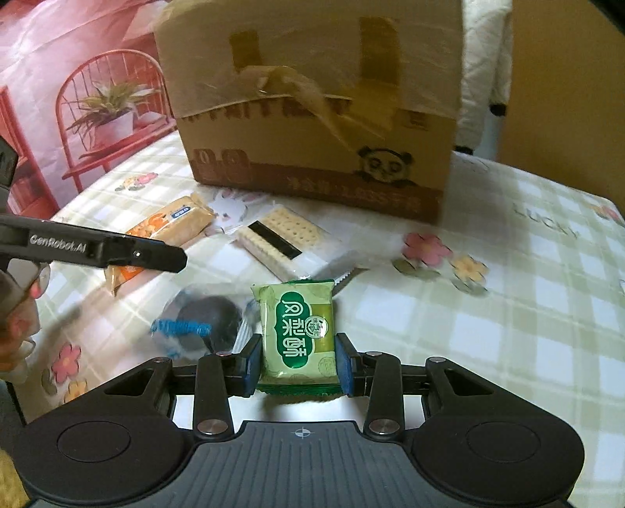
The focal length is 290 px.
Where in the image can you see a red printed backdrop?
[59, 98]

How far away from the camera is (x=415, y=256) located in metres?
0.220

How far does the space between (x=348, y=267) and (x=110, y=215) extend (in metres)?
0.343

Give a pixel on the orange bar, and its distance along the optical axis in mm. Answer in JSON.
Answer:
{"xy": [172, 223], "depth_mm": 249}

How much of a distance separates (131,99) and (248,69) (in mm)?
867

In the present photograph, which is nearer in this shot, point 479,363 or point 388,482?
point 388,482

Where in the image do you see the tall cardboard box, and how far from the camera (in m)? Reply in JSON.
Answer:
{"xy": [313, 117], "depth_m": 0.220}

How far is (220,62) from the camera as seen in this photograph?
206 mm

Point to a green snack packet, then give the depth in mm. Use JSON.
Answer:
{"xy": [297, 332], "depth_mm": 131}

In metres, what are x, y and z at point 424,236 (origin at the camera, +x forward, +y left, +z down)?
(0.235, -0.106, -0.033)

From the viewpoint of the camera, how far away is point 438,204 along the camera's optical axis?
229 millimetres

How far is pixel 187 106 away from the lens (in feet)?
0.850

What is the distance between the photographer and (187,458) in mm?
47

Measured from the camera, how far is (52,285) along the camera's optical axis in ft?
0.853

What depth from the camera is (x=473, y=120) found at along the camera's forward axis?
1.933 feet

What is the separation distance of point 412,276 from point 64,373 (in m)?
0.297

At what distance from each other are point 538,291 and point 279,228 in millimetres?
221

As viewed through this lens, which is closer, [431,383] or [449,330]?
[431,383]

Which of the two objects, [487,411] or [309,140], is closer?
[487,411]

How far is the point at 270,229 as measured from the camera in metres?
0.233

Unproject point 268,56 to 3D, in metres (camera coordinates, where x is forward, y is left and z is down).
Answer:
(0.189, 0.027, -0.179)
